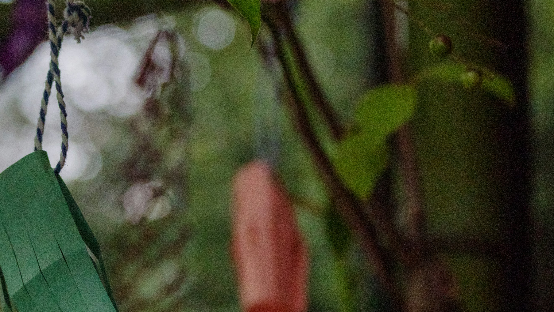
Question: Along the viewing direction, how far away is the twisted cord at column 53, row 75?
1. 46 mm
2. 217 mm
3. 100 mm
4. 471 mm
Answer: 2.

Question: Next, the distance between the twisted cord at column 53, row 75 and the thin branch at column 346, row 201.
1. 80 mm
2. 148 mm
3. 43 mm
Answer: 2.

